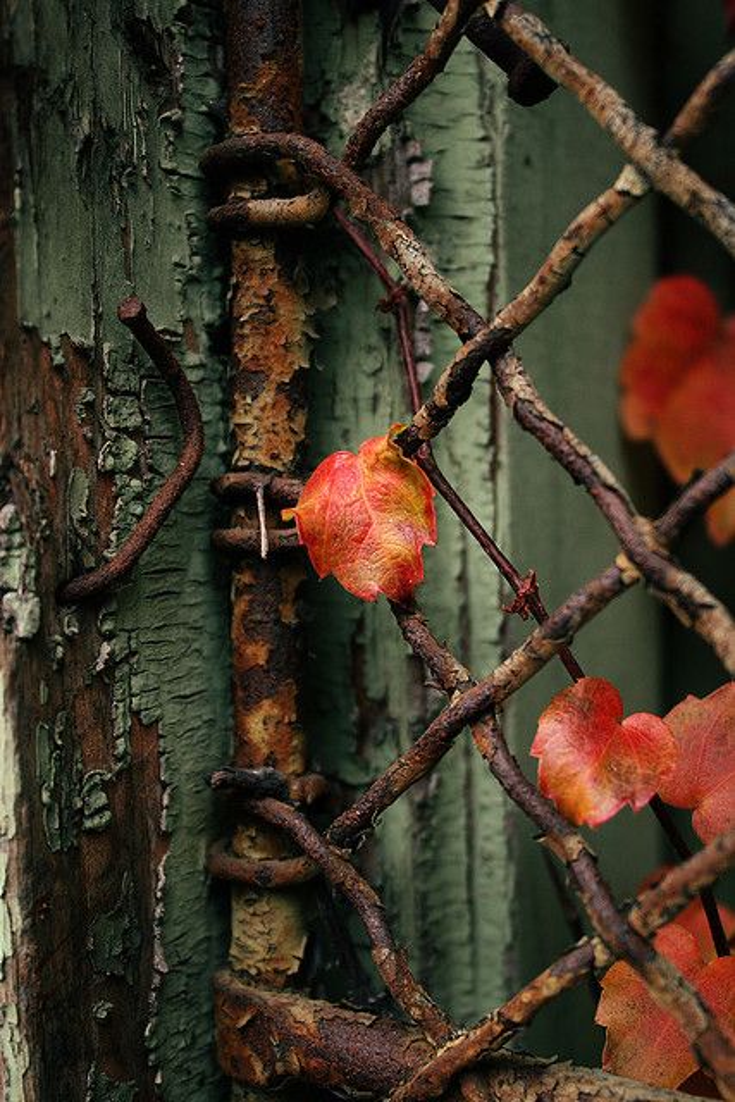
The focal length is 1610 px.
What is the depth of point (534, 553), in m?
0.435
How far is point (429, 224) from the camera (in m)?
0.411
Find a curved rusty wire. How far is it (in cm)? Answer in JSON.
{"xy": [178, 474], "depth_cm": 36.6}
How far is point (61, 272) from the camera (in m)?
0.346
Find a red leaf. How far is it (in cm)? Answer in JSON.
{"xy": [367, 519], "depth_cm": 34.8}
